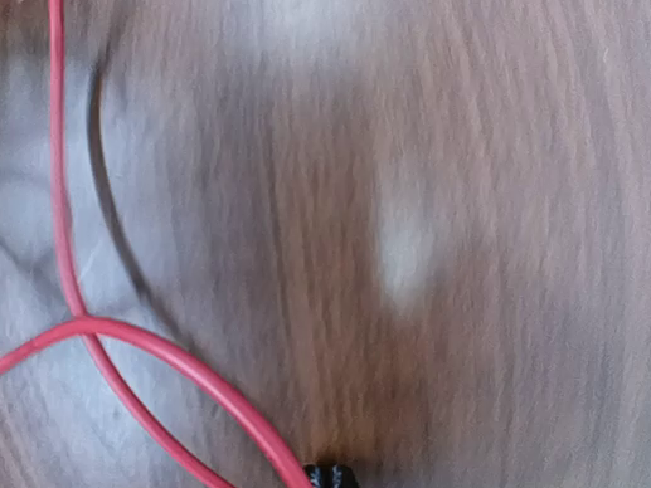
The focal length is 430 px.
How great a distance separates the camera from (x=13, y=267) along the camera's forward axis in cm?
8.8

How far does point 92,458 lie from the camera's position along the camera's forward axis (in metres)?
0.09

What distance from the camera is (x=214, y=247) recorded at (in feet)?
0.29

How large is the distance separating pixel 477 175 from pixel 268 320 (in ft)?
0.18

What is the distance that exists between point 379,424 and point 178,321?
5.1 centimetres

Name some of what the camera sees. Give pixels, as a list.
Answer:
- red cable strand (161, 342)

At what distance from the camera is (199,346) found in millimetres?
90

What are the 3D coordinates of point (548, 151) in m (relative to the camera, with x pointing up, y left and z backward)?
(0.022, -0.052, -0.089)

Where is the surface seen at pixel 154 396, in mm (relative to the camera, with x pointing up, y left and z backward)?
(-36, 40, -90)

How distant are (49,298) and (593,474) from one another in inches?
6.11

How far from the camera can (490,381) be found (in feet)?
0.30

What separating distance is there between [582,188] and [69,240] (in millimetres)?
122

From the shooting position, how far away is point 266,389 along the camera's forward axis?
91mm

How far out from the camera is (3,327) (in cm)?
8.8

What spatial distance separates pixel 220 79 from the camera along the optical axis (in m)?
0.09
